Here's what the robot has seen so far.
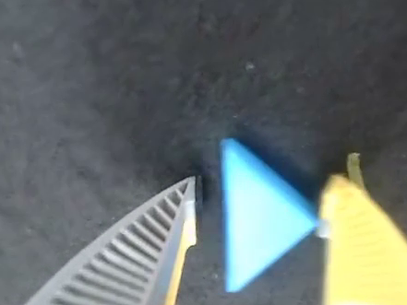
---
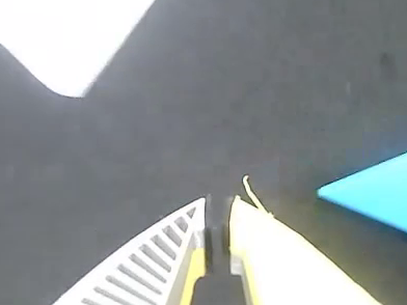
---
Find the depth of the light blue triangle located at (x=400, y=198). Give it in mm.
The camera is 150 millimeters from the light blue triangle located at (x=400, y=198).

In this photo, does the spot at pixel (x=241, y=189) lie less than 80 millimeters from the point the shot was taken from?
no

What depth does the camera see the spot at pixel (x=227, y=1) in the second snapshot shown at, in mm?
That's 154 millimeters.

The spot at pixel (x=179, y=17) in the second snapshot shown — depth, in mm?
The depth is 156 millimeters.

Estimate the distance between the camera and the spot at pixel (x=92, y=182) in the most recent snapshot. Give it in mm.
The camera is 170 millimeters from the spot at pixel (x=92, y=182) in the most recent snapshot.

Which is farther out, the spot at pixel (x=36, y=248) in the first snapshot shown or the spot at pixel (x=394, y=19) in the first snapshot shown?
The spot at pixel (x=36, y=248) in the first snapshot shown is deeper.

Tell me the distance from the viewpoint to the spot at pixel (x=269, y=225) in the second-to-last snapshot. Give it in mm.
Close to 114 millimeters.

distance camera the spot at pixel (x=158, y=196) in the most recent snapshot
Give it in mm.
The camera is 166 millimeters from the spot at pixel (x=158, y=196) in the most recent snapshot.

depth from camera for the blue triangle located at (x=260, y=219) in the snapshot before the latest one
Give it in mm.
Looks like 114 millimeters.

